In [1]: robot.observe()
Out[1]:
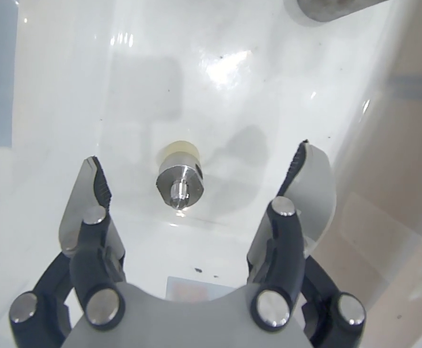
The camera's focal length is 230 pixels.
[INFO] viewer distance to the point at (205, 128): 15.1 cm
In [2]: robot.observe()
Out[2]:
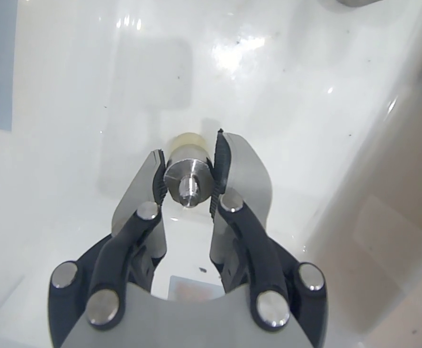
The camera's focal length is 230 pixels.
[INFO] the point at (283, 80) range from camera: 13.0 cm
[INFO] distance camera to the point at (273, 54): 12.3 cm
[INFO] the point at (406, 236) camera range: 12.0 cm
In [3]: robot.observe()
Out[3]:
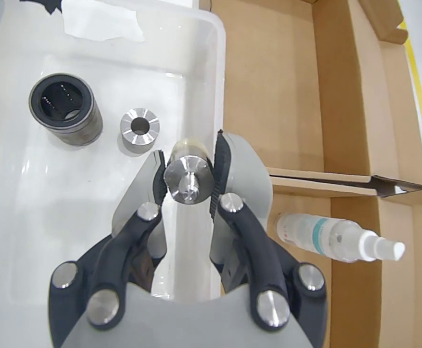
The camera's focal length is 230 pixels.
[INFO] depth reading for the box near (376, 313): 27.3 cm
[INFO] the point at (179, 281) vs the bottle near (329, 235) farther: The point at (179, 281)
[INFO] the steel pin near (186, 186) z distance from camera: 10.6 cm
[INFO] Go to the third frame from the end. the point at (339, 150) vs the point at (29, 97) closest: The point at (29, 97)
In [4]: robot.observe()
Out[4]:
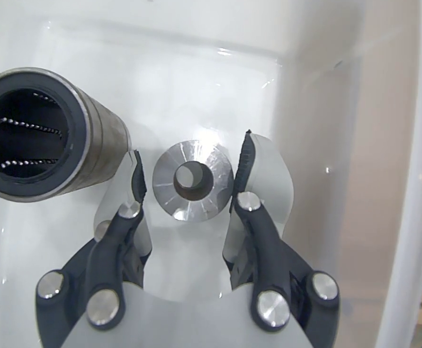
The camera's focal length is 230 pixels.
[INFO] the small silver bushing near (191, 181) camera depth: 10.6 cm
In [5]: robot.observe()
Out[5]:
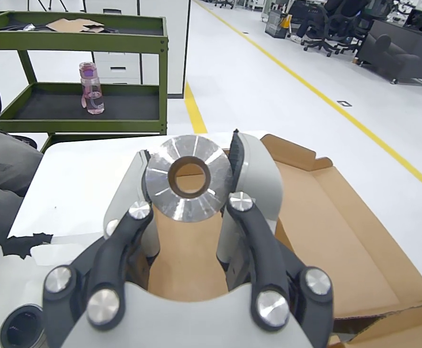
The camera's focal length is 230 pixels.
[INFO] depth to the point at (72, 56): 234.2 cm
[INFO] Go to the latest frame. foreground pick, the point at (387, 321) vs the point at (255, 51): The point at (387, 321)
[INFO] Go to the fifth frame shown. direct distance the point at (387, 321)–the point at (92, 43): 90.3 cm
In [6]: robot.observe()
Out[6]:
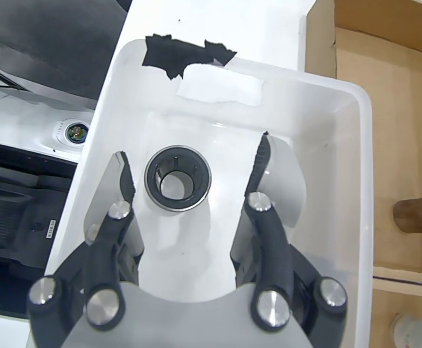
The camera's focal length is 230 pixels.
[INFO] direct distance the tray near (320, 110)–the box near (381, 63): 19.7 cm
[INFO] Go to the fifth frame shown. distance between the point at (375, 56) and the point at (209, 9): 406.0 cm
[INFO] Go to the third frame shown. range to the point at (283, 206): 31.7 cm
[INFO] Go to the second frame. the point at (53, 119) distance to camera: 13.2 cm
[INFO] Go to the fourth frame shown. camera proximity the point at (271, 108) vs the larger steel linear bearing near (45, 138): The larger steel linear bearing near (45, 138)
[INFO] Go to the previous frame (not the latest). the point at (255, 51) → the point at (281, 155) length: 326.0 cm
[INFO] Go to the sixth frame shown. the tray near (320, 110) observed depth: 20.7 cm
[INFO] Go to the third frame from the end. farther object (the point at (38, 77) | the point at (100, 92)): The point at (100, 92)
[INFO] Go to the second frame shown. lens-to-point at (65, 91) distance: 12.5 cm
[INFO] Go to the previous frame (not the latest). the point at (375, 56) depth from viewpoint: 303.7 cm
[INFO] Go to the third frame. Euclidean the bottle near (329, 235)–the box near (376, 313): 14.0 cm
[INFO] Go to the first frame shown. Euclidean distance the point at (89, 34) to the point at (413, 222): 20.5 cm
